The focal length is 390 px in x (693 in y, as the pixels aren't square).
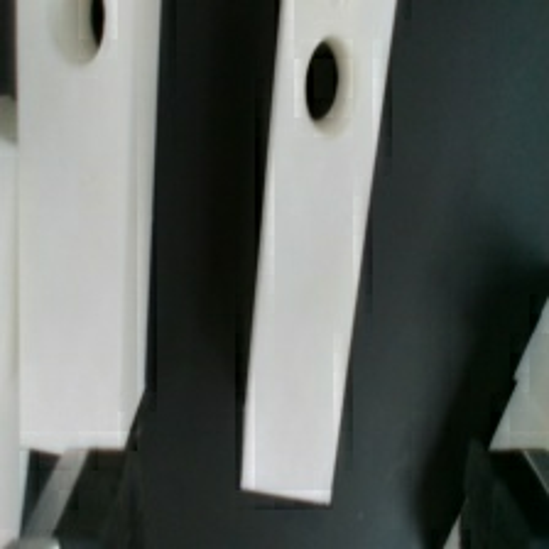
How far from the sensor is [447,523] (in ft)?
0.570

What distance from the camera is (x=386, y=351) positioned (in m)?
0.159

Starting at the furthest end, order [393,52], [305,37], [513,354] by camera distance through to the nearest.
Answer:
[513,354] > [393,52] > [305,37]

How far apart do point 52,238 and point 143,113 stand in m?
0.034

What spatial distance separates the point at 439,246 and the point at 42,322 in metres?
0.141

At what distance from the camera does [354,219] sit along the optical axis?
119 millimetres

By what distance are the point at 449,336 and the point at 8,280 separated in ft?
0.525

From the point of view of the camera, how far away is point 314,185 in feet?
0.383

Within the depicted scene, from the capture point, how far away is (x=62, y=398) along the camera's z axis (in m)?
0.122

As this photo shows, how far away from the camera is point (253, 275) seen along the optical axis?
5.95 inches

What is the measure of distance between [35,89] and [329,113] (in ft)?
0.300

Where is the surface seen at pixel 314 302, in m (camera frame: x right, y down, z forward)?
(0.012, 0.006, 0.122)

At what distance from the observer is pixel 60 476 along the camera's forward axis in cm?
7.3

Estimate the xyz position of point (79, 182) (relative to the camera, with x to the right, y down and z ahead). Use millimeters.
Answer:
(-58, -14, 113)

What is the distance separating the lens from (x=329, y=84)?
14.1 cm

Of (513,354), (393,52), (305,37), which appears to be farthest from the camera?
(513,354)

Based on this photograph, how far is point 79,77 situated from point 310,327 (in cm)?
7.8

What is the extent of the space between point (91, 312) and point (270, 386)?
0.186 feet

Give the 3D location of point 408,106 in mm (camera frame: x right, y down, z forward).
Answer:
(48, -34, 144)

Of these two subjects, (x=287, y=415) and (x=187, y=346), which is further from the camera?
(x=187, y=346)

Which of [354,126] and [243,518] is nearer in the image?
[354,126]

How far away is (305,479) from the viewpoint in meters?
0.131
